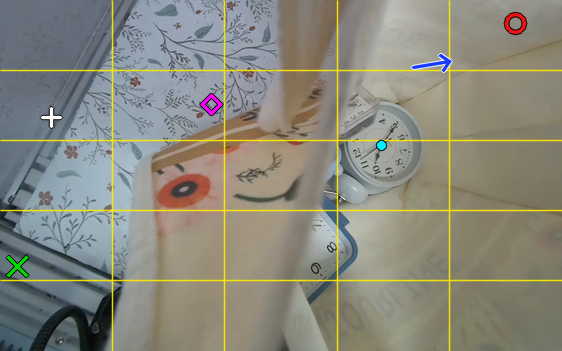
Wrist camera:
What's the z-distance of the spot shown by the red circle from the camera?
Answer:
18.4 centimetres
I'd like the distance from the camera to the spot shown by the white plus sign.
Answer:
30.7 centimetres
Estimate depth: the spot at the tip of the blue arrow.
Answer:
25.4 centimetres
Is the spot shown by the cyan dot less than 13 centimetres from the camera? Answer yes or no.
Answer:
no
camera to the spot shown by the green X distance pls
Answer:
25.7 centimetres
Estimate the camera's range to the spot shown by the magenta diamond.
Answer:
32.6 centimetres
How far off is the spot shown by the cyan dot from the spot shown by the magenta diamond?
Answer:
23.3 centimetres
